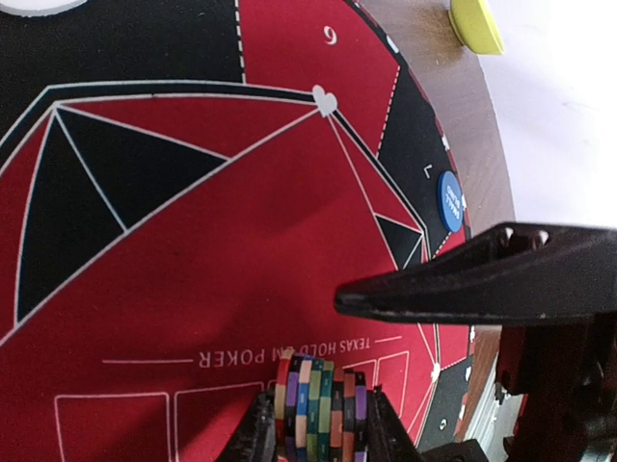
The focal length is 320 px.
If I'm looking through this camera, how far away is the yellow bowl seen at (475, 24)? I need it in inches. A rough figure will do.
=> About 12 inches
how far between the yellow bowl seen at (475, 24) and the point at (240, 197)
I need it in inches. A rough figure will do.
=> About 15 inches
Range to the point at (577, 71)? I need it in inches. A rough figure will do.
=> About 15 inches
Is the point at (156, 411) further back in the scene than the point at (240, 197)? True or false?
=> False
